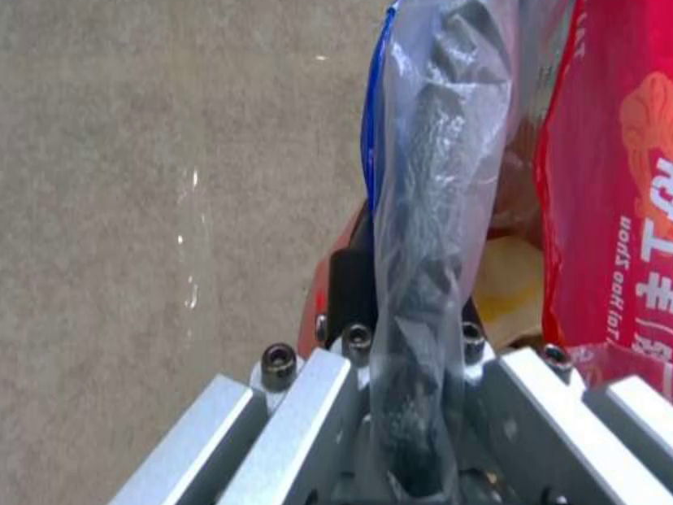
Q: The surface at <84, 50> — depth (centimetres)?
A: I'd say 58.4 centimeters.
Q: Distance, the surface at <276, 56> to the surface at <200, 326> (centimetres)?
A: approx 36.0 centimeters
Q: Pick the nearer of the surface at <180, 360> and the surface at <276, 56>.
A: Should be the surface at <180, 360>.
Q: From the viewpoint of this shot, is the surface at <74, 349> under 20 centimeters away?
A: no
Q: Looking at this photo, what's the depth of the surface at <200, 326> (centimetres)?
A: It's about 46.2 centimeters away.
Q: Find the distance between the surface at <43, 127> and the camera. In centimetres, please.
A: Depth: 52.3 centimeters.
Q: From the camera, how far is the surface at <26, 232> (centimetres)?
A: About 46.8 centimeters from the camera.
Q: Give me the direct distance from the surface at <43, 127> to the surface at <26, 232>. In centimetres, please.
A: It's about 12.0 centimeters.
